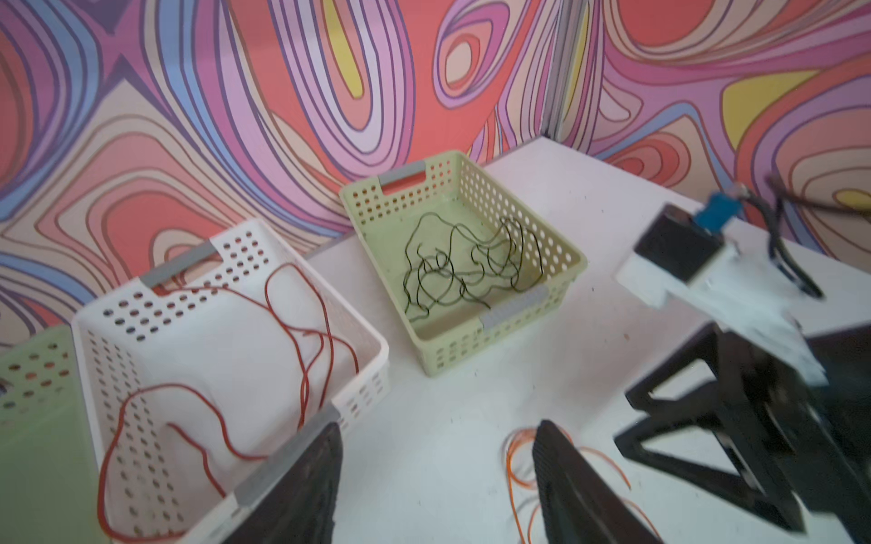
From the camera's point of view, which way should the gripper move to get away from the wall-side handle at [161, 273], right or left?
Right.
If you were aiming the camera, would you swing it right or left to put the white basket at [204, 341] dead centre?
Left.
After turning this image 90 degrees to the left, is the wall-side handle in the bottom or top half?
Bottom.
